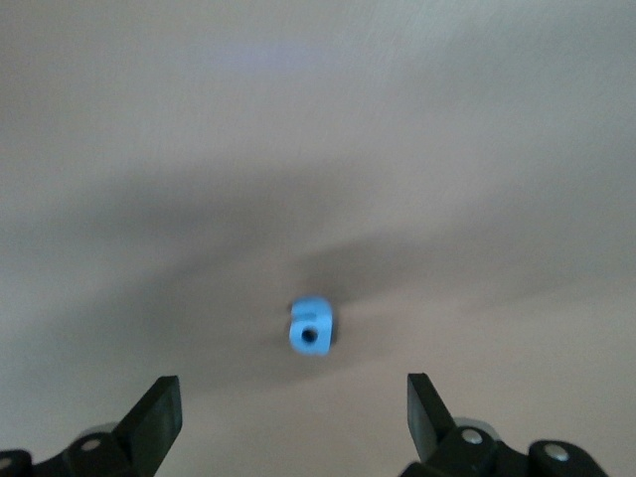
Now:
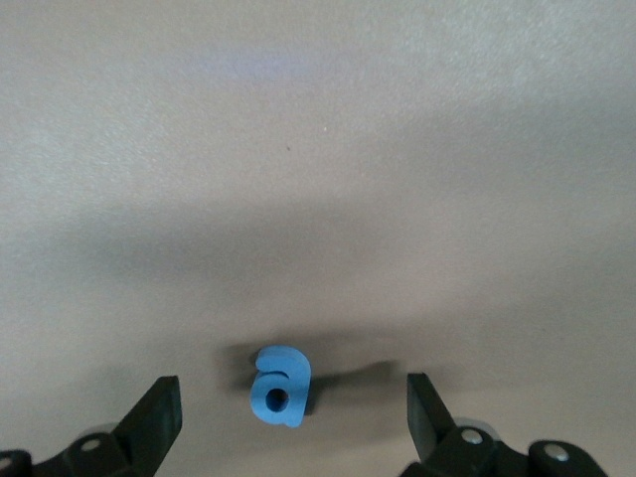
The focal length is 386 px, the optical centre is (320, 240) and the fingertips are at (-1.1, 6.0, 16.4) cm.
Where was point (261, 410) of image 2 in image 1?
[298, 346]
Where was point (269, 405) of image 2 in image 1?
[304, 341]
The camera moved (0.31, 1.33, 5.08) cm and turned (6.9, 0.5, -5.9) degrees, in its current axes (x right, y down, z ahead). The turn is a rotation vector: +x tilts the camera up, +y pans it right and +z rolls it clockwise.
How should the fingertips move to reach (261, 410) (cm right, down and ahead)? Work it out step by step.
Same point in image 1: (298, 346)
Lens distortion: small
With the camera's turn undone = (298, 346) rotated by (-6.9, -0.5, 5.9) degrees = (280, 395)
Parallax in x = 280 - 261 = 19 px
Pixels from centre = 280 - 320 = -40 px
Depth = (focal length * move right - pixels from centre * move ahead) / parallax = (386 * 0.31 - (-40) * 5.08) / 19 = (119.66 - (-203.2)) / 19 = 322.86 / 19 = 17.0 cm
Right of the camera = (x - centre x) * depth / focal length = (261 - 320) * 17.0 / 386 = -2.6 cm
Down from the camera = (y - centre y) * depth / focal length = (410 - 240) * 17.0 / 386 = 7.5 cm
Offset = (right, down, depth) - fingertips = (-2.6, 7.5, 17.0) - (-1.1, 6.0, 16.4) = (-1.5, 1.5, 0.6) cm
If I closed now, would that point be between the fingertips? maybe
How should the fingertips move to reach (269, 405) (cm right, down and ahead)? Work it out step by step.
Same point in image 1: (304, 341)
Lens distortion: small
With the camera's turn undone = (304, 341) rotated by (-6.9, -0.5, 5.9) degrees = (287, 390)
Parallax in x = 287 - 269 = 18 px
Pixels from centre = 287 - 320 = -33 px
Depth = (focal length * move right - pixels from centre * move ahead) / parallax = (386 * 0.31 - (-33) * 5.08) / 18 = (119.66 - (-167.64)) / 18 = 287.3 / 18 = 16.0 cm
Right of the camera = (x - centre x) * depth / focal length = (269 - 320) * 16.0 / 386 = -2.1 cm
Down from the camera = (y - centre y) * depth / focal length = (405 - 240) * 16.0 / 386 = 6.8 cm
Offset = (right, down, depth) - fingertips = (-2.1, 6.8, 16.0) - (-1.1, 6.0, 16.4) = (-1.0, 0.8, -0.4) cm
If I closed now, would that point be between the fingertips? yes
